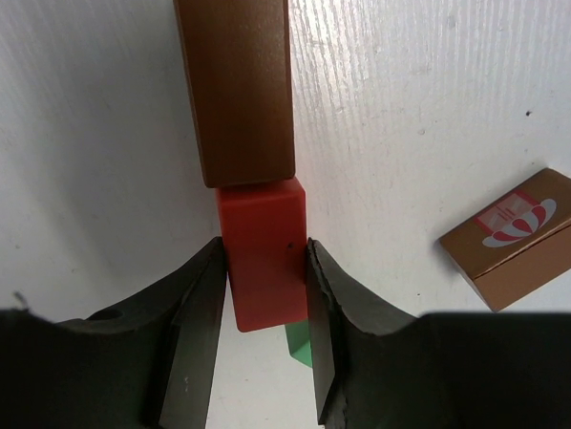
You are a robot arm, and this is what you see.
- Scanning the photo from top to bottom, which of the brown block at (232, 15) or the green block at (298, 333) would you reach last?
= the green block
- With +z pointing forward from the camera, does the brown block at (232, 15) have the greater z coordinate compared with the green block at (298, 333)?
= no
